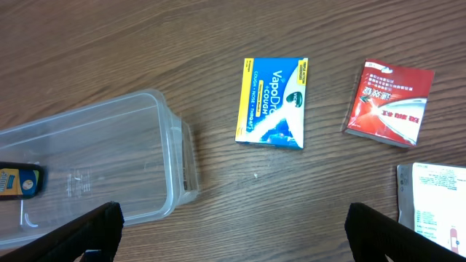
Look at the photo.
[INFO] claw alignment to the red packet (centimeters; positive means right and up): [18, 1]
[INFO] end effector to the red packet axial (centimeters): 19
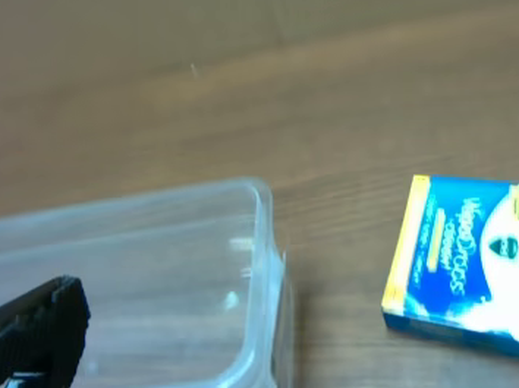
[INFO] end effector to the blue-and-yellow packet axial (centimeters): 15
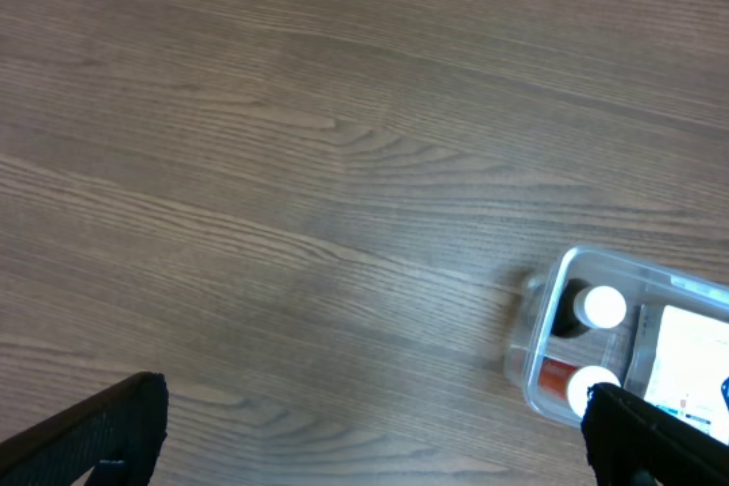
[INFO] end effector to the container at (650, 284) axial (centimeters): 25
